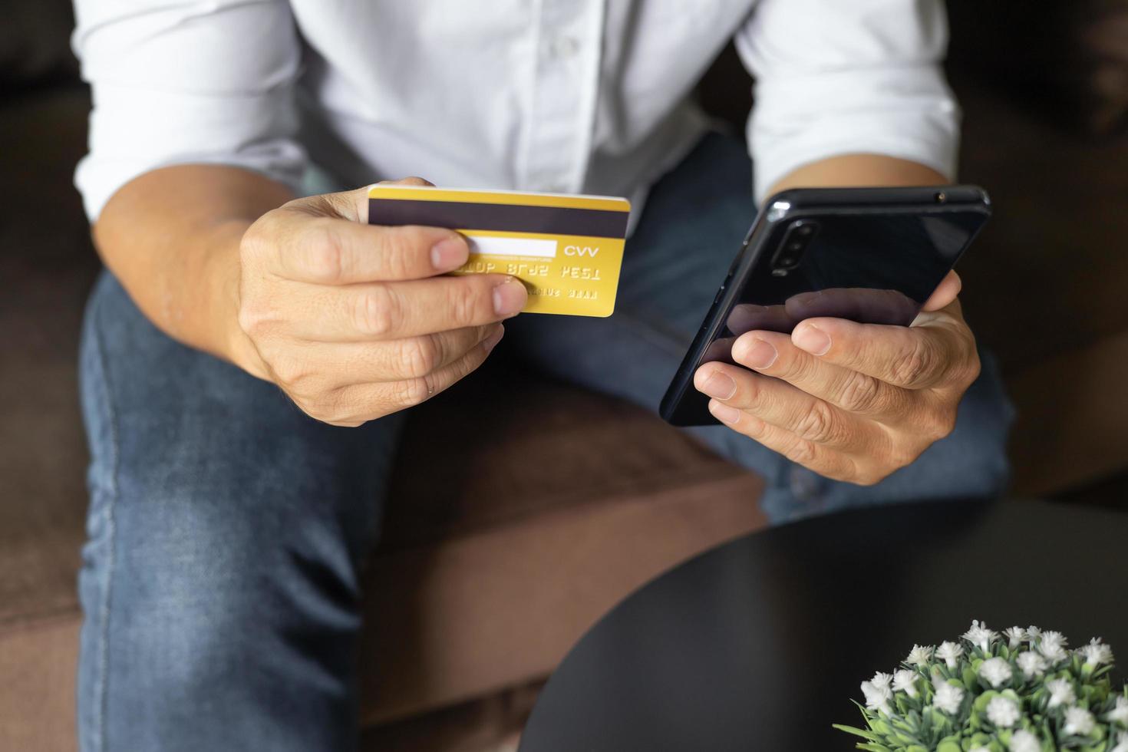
From end to end, how long is the yellow credit card @ (523, 239)?
3.3 inches
Let me know the depth of the yellow credit card @ (523, 239).
18.1 inches
